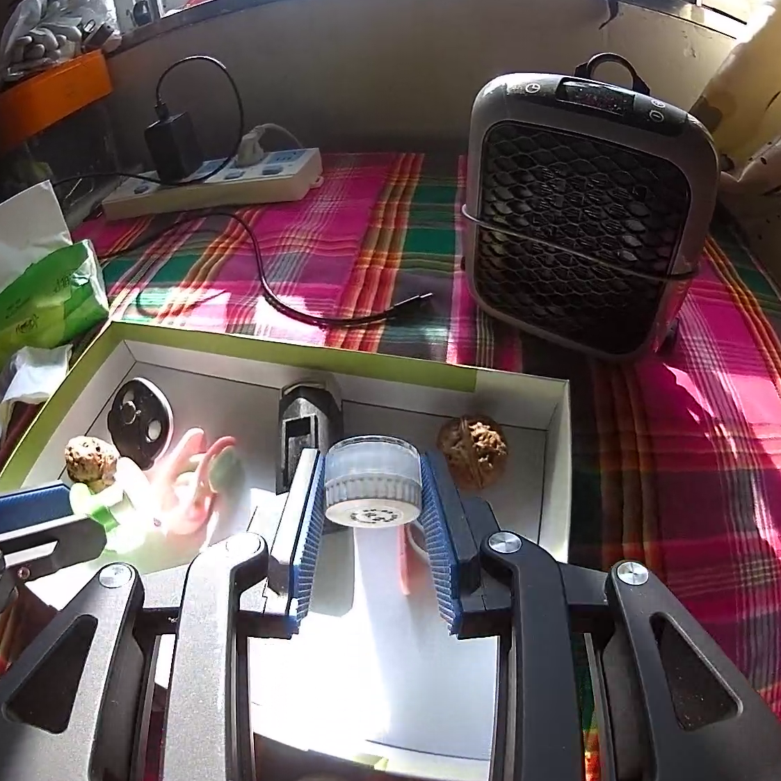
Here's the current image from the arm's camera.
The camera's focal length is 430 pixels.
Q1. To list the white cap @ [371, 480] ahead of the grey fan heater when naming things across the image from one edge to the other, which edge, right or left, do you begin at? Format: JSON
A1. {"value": "left"}

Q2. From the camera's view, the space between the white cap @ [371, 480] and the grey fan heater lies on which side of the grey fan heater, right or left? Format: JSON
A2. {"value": "left"}

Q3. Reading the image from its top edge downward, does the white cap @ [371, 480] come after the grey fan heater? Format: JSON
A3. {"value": "yes"}

